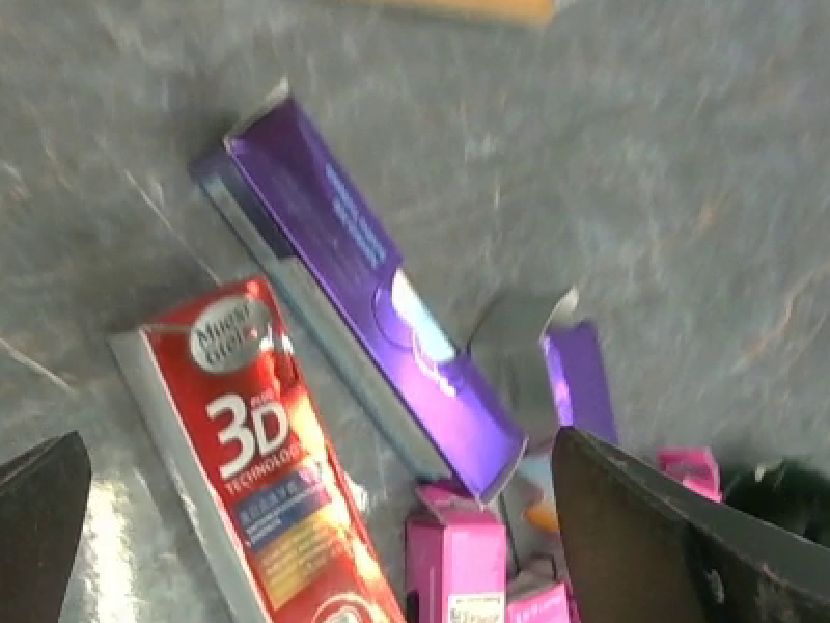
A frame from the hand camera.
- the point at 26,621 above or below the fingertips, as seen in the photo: Below
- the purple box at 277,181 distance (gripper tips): 18.5 cm
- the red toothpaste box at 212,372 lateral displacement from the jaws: Left 4.1 cm
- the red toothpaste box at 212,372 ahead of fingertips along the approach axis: 10.6 cm
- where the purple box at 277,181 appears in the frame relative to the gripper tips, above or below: Above
